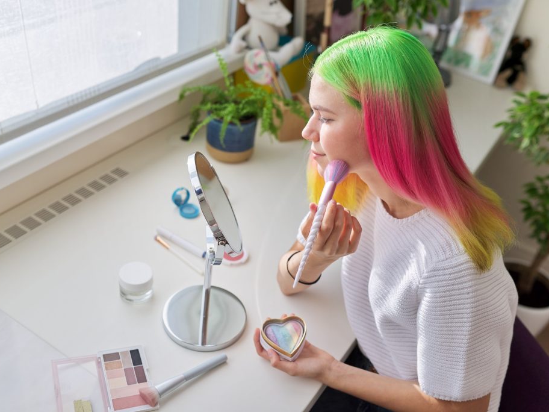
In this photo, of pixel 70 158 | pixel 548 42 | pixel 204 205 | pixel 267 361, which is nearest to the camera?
pixel 204 205

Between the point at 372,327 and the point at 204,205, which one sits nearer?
the point at 204,205

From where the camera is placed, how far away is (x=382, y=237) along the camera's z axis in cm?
106

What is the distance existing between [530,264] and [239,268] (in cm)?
163

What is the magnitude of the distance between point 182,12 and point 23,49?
51cm

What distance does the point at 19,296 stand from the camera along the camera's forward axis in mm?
1082

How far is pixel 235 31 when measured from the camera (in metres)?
1.80

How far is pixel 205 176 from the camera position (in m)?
0.90

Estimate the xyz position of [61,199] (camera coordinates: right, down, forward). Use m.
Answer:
(-0.49, -0.01, 1.34)

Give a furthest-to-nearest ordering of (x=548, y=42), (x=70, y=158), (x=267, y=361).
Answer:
(x=548, y=42), (x=70, y=158), (x=267, y=361)

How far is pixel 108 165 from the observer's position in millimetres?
1482

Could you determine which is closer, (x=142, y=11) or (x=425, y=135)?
(x=425, y=135)

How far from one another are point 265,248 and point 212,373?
1.17 ft

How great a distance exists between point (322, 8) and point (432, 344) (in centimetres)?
142

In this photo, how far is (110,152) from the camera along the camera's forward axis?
1.52 meters

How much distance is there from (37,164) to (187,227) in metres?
0.35

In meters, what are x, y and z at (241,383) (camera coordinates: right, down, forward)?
(-0.06, 0.30, 0.99)

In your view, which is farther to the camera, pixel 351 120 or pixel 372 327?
pixel 372 327

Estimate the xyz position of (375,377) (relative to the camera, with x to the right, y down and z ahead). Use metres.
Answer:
(0.18, 0.30, 1.02)

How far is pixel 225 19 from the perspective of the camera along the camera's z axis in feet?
5.80

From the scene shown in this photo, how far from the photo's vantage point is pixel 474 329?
898mm

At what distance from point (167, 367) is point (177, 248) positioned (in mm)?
316

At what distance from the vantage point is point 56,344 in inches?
39.6
